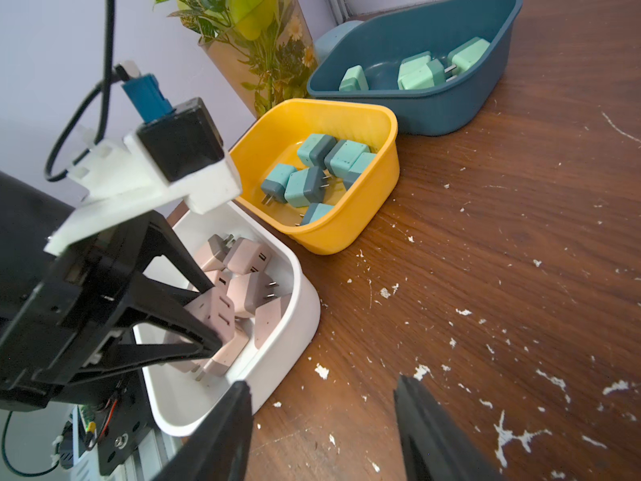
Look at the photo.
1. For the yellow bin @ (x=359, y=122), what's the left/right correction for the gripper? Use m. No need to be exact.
0.05 right
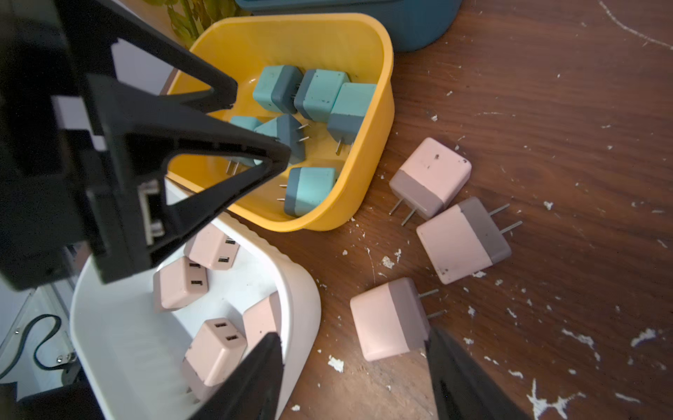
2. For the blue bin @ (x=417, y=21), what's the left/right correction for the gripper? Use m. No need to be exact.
0.06 right
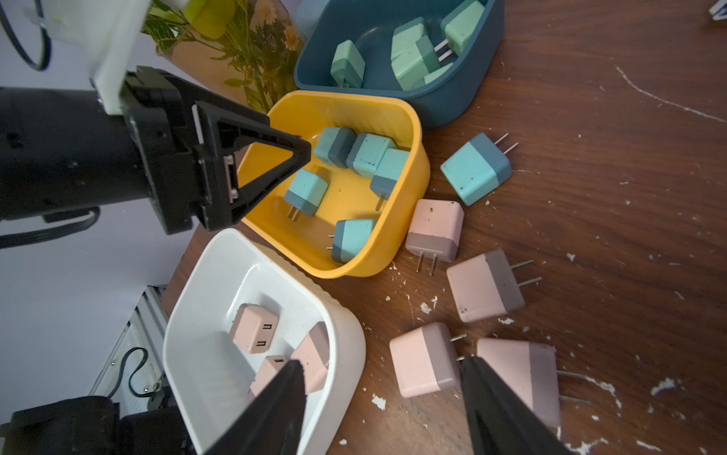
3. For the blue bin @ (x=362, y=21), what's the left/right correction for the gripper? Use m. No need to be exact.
0.02 left
